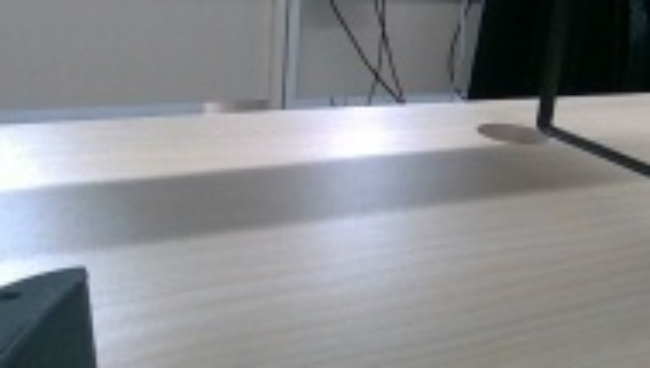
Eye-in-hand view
Query: Which one's further back, the surface at (x=352, y=177) or the surface at (x=232, y=208)? Answer in a sentence.
Result: Of the surface at (x=352, y=177) and the surface at (x=232, y=208), the more distant from the viewpoint is the surface at (x=352, y=177).
Query: What's the distance from my viewpoint to the surface at (x=490, y=87)? [cm] Answer in a sentence.
Result: The picture puts the surface at (x=490, y=87) at a depth of 147.0 cm.
Query: Tell me the distance between the camera and the surface at (x=239, y=91). [cm] Answer in a sentence.
Result: The range from the camera to the surface at (x=239, y=91) is 150.4 cm.
Query: Which one is deeper in the image, the surface at (x=414, y=269) or the surface at (x=338, y=187)? Answer in a sentence.
Result: Measured from the camera, the farther of the surface at (x=338, y=187) and the surface at (x=414, y=269) is the surface at (x=338, y=187).
Query: the depth at the surface at (x=328, y=276)? [cm] Answer in a sentence.
Result: The camera is separated from the surface at (x=328, y=276) by 25.5 cm.
Query: How far does the surface at (x=414, y=269) sit from the surface at (x=328, y=276)? [cm] Answer in a sentence.
Result: The surface at (x=328, y=276) and the surface at (x=414, y=269) are 3.3 cm apart.
